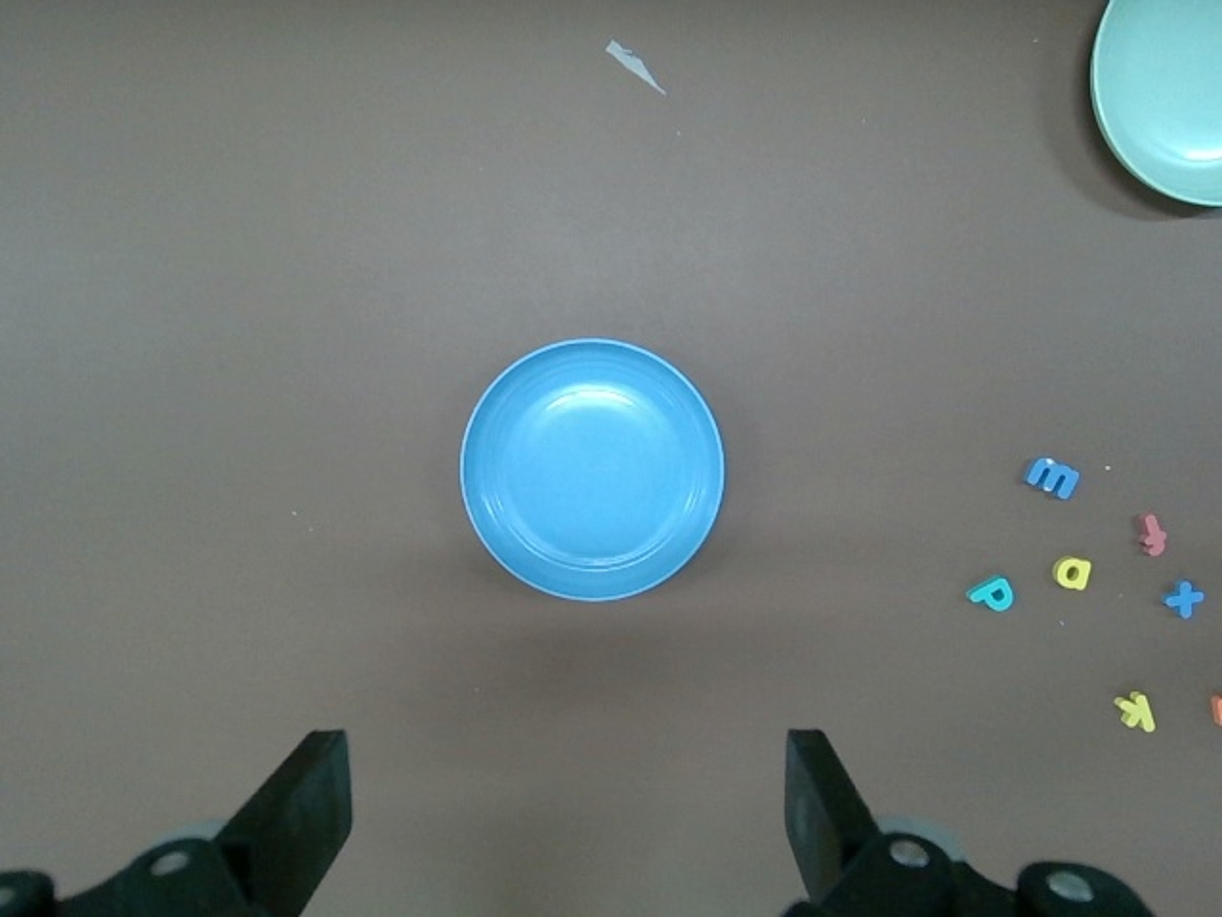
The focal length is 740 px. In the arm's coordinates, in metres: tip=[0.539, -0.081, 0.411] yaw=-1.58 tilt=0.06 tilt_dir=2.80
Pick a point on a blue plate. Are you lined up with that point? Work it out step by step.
Blue plate: pixel (592, 472)
Spot straight below the gripper: (614, 469)
Offset right in the image ≈ -0.017 m
Offset up in the image ≈ -0.002 m
Image right, in the arm's axes = (cos(yaw), sin(yaw)) = (cos(-1.58), sin(-1.58)) = (-0.009, -1.000)
Image up, in the arm's axes = (-sin(yaw), cos(yaw)) = (1.000, -0.009)
Move = offset right * image right + offset up * image up = -0.017 * (-0.009, -1.000) + (-0.002) * (1.000, -0.009) = (-0.002, 0.017) m
Target = tip + move = (0.539, -0.081) + (-0.002, 0.017) = (0.537, -0.064) m
Length of the move = sqrt((-0.002)^2 + 0.017^2) = 0.017 m
Lined up (within 0.02 m)? 0.017 < 0.02, so yes
